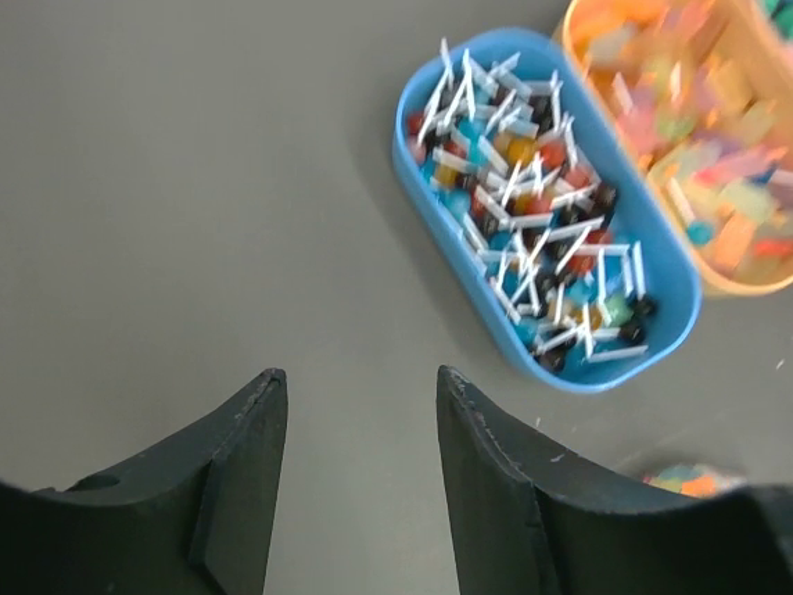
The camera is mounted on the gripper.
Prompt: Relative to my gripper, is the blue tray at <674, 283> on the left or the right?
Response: Right.

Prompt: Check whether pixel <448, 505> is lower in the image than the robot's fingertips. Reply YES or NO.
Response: YES.

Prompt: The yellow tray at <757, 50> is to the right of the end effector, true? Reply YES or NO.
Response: YES.

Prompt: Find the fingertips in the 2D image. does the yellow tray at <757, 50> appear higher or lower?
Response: Higher.

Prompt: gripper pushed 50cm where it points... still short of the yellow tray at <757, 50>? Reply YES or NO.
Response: NO.

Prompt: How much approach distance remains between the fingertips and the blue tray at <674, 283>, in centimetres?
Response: Approx. 11.5cm.

